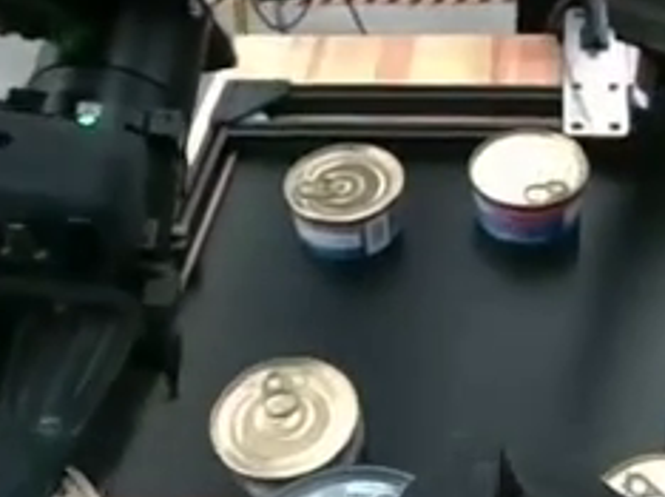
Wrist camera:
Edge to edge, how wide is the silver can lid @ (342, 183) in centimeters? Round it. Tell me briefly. Maybe 9 cm.
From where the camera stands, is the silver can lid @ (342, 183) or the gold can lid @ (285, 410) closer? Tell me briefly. Should be the gold can lid.
